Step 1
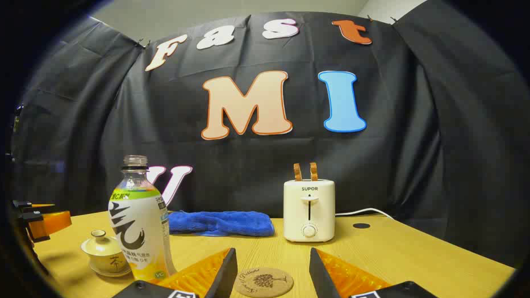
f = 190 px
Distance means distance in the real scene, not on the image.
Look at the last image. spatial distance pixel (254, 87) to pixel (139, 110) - 68.8cm
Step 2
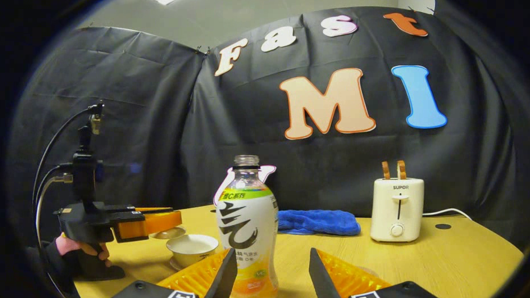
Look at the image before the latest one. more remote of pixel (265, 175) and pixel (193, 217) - Pixel (265, 175)
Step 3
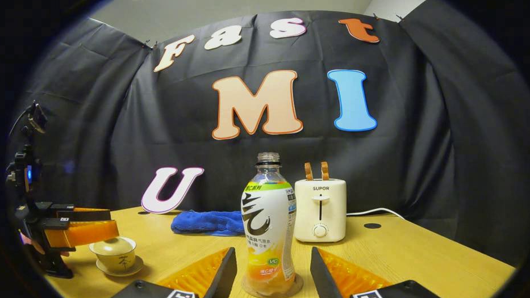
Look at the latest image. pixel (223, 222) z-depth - 48.8cm
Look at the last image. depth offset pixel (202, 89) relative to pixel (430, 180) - 39.2cm
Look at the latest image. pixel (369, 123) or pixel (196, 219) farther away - Pixel (369, 123)
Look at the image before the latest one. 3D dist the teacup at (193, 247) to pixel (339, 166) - 61.0cm
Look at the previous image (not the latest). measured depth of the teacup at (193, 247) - 25.4cm
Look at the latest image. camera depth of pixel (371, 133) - 58.8cm
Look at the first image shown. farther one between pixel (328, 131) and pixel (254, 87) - Pixel (254, 87)
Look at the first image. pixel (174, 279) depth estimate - 7.9cm
